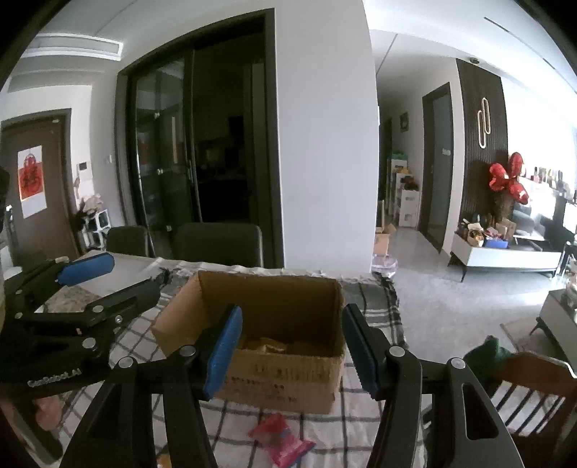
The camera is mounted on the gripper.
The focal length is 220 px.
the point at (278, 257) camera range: 1.54 meters
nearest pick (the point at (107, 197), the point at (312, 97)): The point at (312, 97)
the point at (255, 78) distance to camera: 1.22 meters
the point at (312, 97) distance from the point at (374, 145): 0.46 meters
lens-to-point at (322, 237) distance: 1.42 meters
